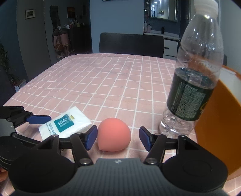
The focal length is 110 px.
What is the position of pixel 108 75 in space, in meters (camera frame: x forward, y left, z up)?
(0.381, 0.038, 0.092)

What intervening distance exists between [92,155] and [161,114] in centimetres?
15.9

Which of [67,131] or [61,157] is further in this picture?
[67,131]

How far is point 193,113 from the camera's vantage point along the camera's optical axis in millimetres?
127

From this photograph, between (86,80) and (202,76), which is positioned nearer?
(202,76)

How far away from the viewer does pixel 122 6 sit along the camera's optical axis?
4.392ft

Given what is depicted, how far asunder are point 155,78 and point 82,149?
34.3 cm

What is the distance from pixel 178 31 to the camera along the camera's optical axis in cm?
181.9

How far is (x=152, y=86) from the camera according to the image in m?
0.321

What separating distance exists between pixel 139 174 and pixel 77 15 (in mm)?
4099

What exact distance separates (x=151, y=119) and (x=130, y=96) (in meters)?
0.086

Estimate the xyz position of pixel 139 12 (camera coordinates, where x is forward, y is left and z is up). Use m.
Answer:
(1.368, -0.319, 1.414)

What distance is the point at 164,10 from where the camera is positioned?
161.8 centimetres

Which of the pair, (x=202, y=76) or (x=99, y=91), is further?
(x=99, y=91)

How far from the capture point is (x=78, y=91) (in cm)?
30.3

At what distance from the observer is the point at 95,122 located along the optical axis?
0.697 feet

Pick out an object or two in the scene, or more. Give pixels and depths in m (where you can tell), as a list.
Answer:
- clear plastic water bottle [194, 78]
- pink egg-shaped sponge [113, 135]: 0.126 m
- orange box [218, 120]
- pack [64, 124]: 0.181 m

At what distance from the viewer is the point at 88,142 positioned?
10.1 centimetres
